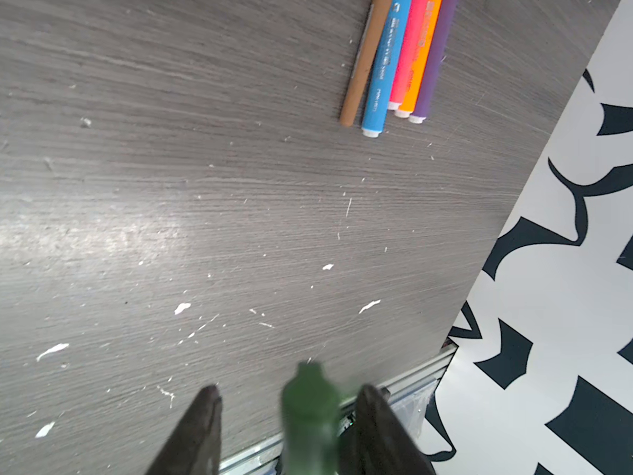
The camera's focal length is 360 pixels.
<question>What's the additional depth of the surface at 259,201 compared with the surface at 104,205? (in mm)</question>
<answer>67 mm</answer>
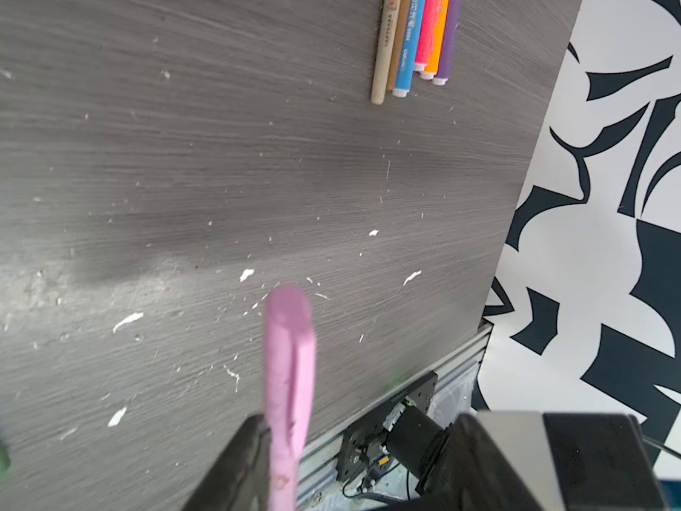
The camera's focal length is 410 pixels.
<question>What's the additional depth of the surface at 350,410 compared with the pen located at 289,395? (in mm)</question>
<answer>356 mm</answer>
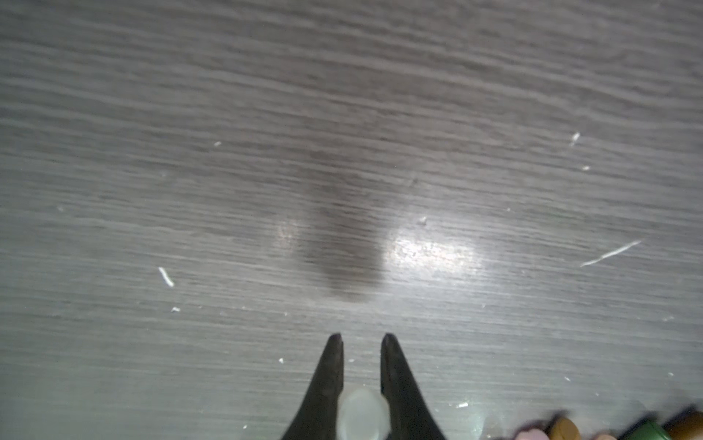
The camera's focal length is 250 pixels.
<question>What's the additional depth of the surface at 624,395 compared with the surface at 86,95? (in mm)</question>
<answer>78 mm</answer>
